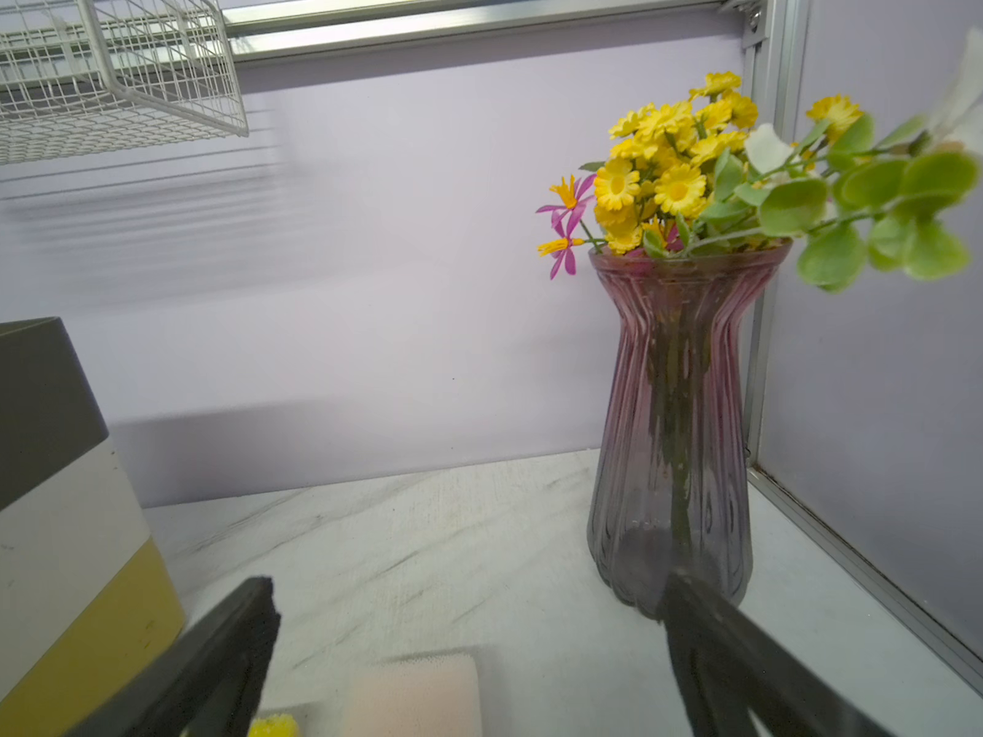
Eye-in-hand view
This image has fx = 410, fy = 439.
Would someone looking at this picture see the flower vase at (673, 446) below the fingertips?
No.
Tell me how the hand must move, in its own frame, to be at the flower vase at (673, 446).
Right: 12.0 cm, down: 6.2 cm, forward: 13.4 cm.
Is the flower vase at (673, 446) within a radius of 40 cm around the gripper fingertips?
Yes.
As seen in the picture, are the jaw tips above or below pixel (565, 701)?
Above.
